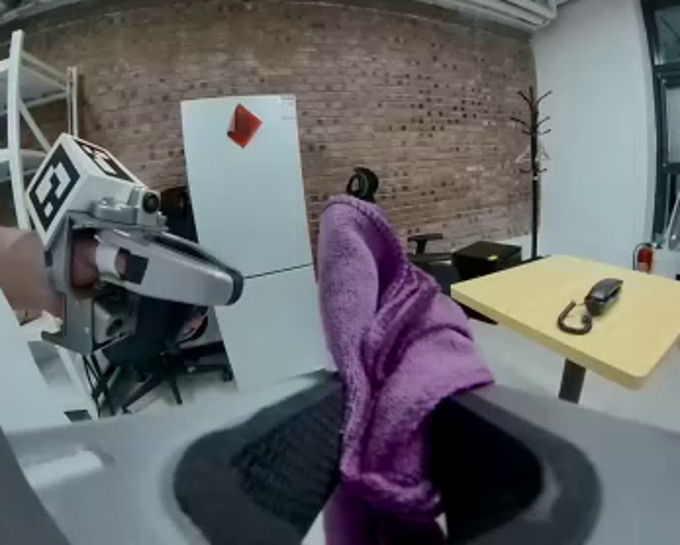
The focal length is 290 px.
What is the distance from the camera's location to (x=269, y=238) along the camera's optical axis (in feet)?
4.712

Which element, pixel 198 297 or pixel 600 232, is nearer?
pixel 198 297

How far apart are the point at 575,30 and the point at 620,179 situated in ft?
4.979

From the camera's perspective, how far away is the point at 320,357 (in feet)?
5.594

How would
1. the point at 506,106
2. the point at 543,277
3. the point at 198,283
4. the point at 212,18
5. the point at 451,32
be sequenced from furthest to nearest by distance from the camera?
the point at 506,106
the point at 451,32
the point at 212,18
the point at 543,277
the point at 198,283

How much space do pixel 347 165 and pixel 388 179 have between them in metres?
0.349

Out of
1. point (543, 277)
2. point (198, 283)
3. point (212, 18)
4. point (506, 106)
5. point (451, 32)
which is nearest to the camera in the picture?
point (198, 283)

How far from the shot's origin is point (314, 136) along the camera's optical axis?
193.7 cm

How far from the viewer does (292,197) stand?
141.7 centimetres

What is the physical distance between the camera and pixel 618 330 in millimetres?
495

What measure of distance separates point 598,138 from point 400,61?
1929mm

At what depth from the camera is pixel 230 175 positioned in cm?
130.3

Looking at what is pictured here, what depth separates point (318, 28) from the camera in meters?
1.701

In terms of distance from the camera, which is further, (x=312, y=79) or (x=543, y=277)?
(x=312, y=79)

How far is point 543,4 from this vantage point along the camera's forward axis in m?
1.668

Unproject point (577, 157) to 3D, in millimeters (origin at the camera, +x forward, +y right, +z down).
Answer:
(2117, 2252, -1067)

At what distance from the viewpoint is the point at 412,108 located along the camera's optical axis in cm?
204.9

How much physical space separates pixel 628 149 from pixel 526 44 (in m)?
1.543

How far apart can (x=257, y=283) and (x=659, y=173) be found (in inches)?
128.19

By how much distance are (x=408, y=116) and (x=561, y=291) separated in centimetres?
185.4

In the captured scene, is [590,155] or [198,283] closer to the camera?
[198,283]

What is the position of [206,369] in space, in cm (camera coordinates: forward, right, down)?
(180.7, -84.4, 61.5)

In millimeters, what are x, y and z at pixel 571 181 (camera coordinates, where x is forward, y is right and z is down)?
(2253, 2260, -863)
